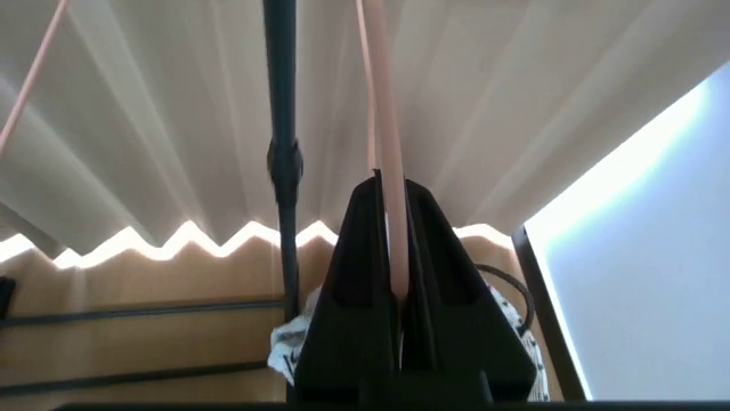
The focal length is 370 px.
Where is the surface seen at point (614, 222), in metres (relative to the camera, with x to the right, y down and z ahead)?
(0.604, 0.039, 0.883)

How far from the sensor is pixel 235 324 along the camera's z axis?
1.017 m

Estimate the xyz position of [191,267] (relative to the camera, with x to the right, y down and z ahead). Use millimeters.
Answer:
(-487, 176, 1059)

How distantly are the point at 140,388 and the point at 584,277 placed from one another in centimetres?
115.7

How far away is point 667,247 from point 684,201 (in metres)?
0.104

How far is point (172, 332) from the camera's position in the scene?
97.8cm

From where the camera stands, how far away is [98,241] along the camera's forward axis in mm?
1009

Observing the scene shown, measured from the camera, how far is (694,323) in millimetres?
745

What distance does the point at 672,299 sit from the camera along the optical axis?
2.543 feet

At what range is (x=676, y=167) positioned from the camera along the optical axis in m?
0.737

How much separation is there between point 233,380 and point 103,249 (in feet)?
1.688

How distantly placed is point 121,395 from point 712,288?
1295mm

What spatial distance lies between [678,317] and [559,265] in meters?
0.303

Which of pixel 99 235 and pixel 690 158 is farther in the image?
pixel 99 235

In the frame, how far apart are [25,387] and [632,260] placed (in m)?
1.437

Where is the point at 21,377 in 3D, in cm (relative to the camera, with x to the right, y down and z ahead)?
(-80.5, 40.6, 87.5)

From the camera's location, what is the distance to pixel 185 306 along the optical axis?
101.1 centimetres

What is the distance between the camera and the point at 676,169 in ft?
2.422

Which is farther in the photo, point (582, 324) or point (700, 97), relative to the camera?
point (582, 324)

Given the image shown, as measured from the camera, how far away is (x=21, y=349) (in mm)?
897

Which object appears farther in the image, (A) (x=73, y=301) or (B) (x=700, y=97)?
(A) (x=73, y=301)
